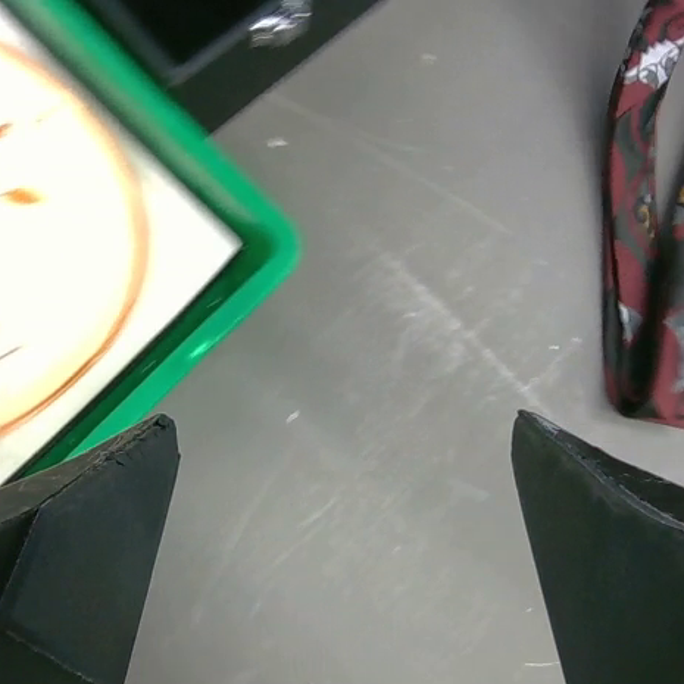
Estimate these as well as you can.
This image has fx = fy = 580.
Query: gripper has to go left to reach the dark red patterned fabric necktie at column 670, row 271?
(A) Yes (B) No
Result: (B) No
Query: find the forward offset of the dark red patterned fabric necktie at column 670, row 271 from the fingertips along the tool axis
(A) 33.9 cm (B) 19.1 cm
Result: (B) 19.1 cm
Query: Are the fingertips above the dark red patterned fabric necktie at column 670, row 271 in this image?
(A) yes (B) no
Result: (B) no
